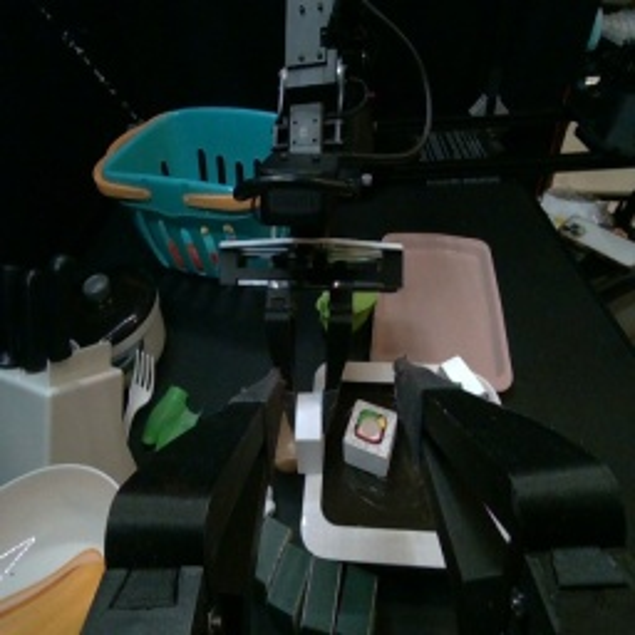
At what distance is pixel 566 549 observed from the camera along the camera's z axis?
0.229 feet

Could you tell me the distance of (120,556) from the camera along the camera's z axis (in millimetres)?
70

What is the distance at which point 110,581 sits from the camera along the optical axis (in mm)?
70

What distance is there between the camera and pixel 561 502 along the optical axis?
7.0 cm
